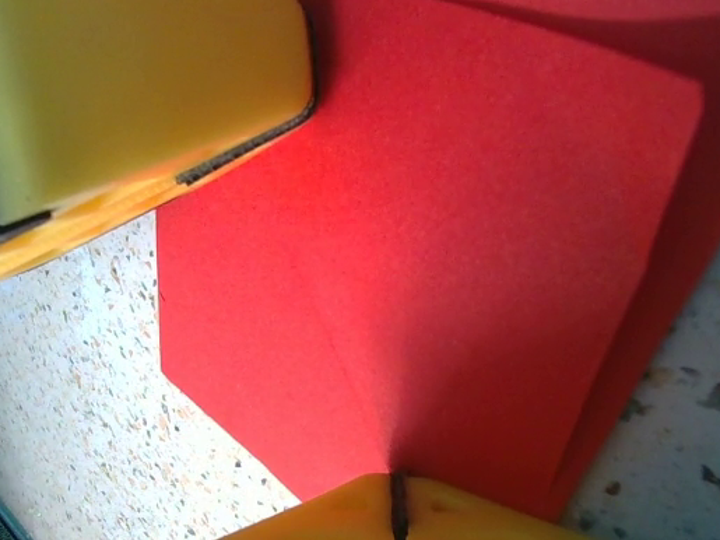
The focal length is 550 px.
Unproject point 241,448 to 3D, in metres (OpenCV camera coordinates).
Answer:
(-0.027, 0.041, 0.125)

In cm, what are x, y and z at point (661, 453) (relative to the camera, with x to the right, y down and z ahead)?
(3.5, 2.1, 6.0)

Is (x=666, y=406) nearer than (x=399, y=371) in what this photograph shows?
Yes

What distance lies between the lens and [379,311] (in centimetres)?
8.3

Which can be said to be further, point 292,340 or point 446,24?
point 292,340

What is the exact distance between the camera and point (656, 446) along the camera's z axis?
6.0 cm

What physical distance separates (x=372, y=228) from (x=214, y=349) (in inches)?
2.24

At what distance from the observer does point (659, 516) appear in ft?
0.20

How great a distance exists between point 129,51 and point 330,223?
0.120 ft

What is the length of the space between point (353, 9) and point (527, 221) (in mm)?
35

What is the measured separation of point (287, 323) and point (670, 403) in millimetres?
64

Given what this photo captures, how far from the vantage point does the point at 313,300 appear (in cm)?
9.3

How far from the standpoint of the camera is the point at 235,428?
0.12 metres

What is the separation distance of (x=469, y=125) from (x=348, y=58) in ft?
0.07

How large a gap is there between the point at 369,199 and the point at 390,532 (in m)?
0.04

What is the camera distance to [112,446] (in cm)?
18.3

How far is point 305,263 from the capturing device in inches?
3.61

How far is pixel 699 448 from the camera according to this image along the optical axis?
0.186 feet

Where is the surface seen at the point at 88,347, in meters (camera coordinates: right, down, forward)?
(-0.083, 0.024, 0.171)

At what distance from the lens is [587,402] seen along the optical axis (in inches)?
2.50

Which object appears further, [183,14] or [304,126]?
[304,126]
